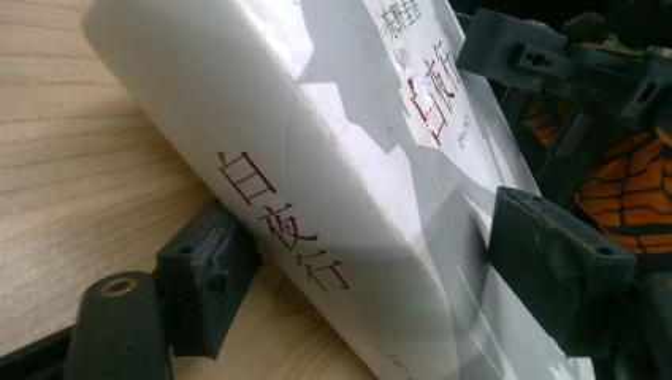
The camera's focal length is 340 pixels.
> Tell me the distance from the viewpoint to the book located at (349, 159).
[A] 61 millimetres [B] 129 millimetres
A
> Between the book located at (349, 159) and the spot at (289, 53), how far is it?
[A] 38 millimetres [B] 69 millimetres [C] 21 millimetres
C
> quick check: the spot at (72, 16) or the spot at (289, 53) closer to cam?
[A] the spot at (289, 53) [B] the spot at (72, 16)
A
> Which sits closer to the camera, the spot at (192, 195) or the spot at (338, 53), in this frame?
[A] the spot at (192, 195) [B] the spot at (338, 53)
B
